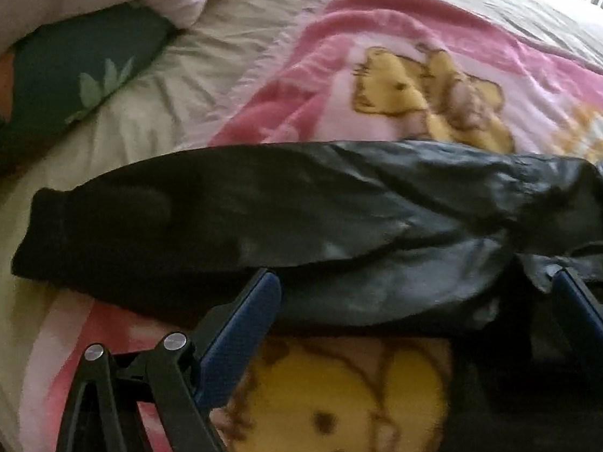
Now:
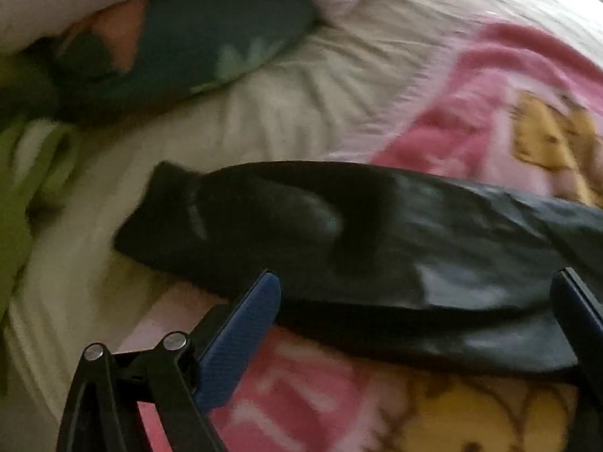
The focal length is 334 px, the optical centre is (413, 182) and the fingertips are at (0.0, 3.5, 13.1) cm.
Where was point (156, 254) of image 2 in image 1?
[41, 270]
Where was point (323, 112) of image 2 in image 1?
[171, 112]
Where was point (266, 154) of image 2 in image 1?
[123, 162]
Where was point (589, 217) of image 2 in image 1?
[437, 152]
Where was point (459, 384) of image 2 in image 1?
[296, 349]
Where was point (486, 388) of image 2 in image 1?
[330, 351]
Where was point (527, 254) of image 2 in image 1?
[358, 202]
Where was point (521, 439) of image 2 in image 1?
[382, 405]
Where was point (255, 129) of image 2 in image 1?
[116, 142]
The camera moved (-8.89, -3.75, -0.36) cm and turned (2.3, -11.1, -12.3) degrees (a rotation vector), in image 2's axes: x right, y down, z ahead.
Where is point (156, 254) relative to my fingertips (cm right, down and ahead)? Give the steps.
In image 1: (41, 270)
Lens distortion: too large to triangulate
Depth: about 17.7 cm
Right of the camera: about -17.9 cm
Down from the camera: about 5.0 cm
From the fingertips = (right, down, depth) - fingertips = (-17.9, 5.0, 17.7) - (0.0, 3.5, 13.1) = (-17.9, 1.5, 4.6) cm
Between the fingers? no
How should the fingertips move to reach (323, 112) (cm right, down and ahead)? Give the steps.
In image 1: (171, 112)
Lens distortion: too large to triangulate
Depth: about 34.9 cm
Right of the camera: about -9.8 cm
Down from the camera: about -7.6 cm
From the fingertips = (right, down, depth) - fingertips = (-9.8, -7.6, 34.9) - (0.0, 3.5, 13.1) = (-9.8, -11.1, 21.8) cm
Between the fingers? no
